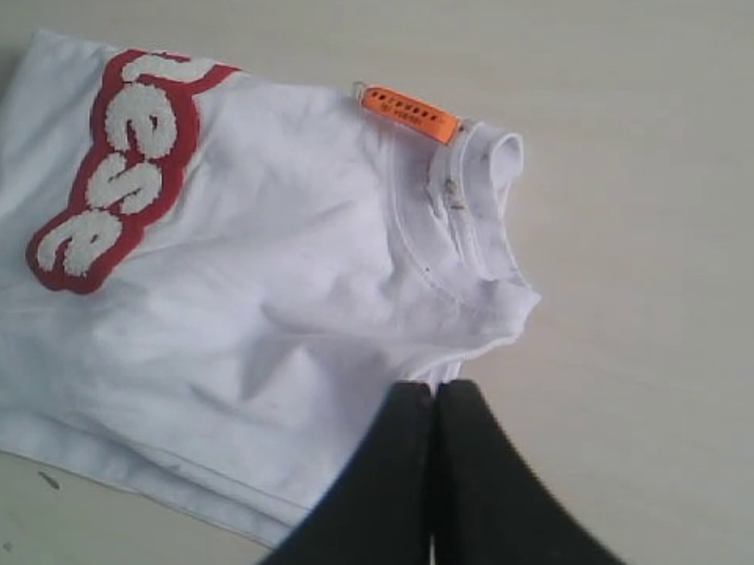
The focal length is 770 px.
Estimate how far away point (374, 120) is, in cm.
40.7
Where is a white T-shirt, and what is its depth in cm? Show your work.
Position in the image: (195, 261)
Edges: (179, 507), (274, 84)
Size in the image = √((274 - 179)² + (507 - 84)²) = 434 px
Real size ≈ 21.4 cm
Depth = focal length × real size / size in the image = 770 × 21.4 / 434 = 38.0 cm
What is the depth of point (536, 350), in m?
0.367
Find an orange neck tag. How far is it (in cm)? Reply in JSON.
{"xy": [384, 101], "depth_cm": 38.9}
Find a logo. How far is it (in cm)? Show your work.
Position in the image: (145, 120)
Edges: (70, 289), (177, 55)
Size in the image = √((177 - 70)² + (289 - 55)²) = 257 px
Real size ≈ 13.4 cm
Depth = focal length × real size / size in the image = 770 × 13.4 / 257 = 40.1 cm
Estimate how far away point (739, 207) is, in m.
0.387
